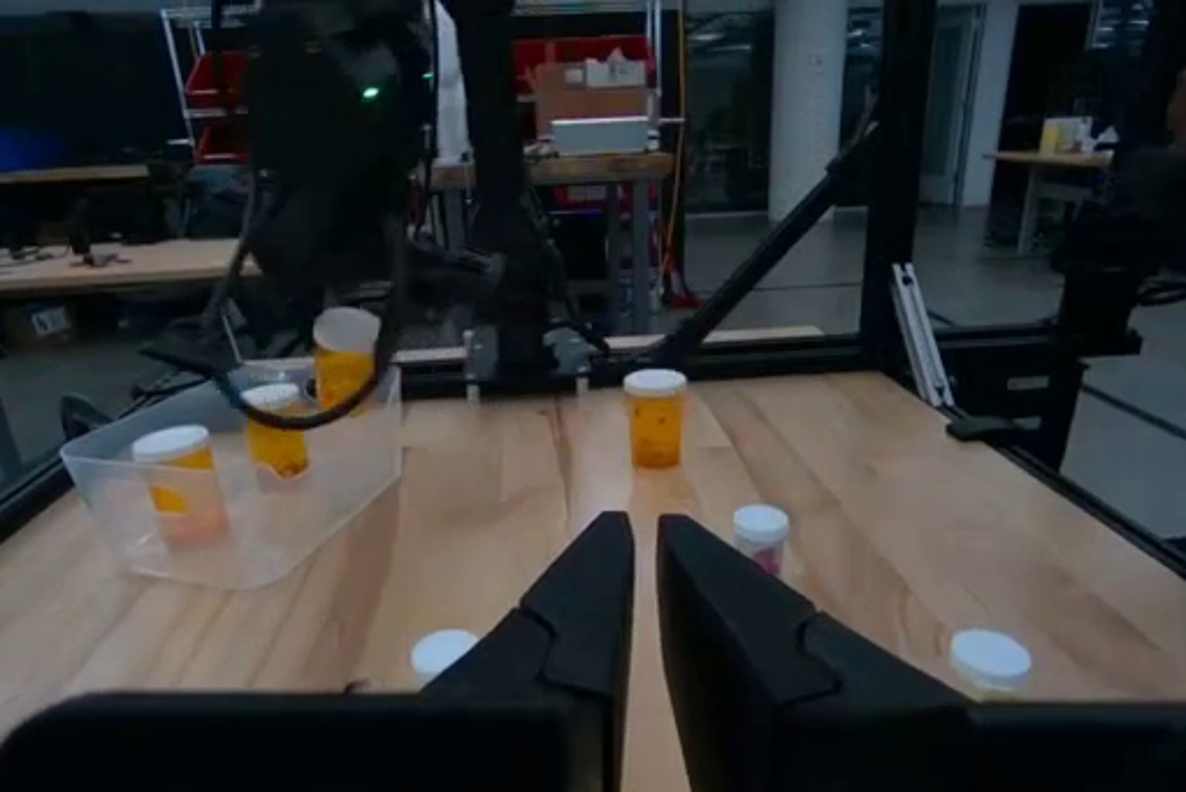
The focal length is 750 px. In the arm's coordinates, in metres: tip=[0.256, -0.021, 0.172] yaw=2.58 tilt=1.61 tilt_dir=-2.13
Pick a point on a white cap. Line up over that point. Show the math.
White cap: pixel (987, 653)
Where the gripper would land: below the image
Offset right in the image ≈ 0.132 m
Offset up in the image ≈ 0.137 m
Image right, in the arm's axes = (cos(yaw), sin(yaw)) = (cos(2.58), sin(2.58)) = (-0.846, 0.533)
Image up, in the arm's axes = (-sin(yaw), cos(yaw)) = (-0.533, -0.846)
Move = offset right × image right + offset up × image up = 0.132 × (-0.846, 0.533) + 0.137 × (-0.533, -0.846) = (-0.185, -0.046) m
New position = tip + move = (0.256, -0.021) + (-0.185, -0.046) = (0.071, -0.067) m
Length of the move = √((-0.185)² + (-0.046)²) = 0.191 m
Lined up before the move (within 0.02 m)? 0.191 ≥ 0.02, so no
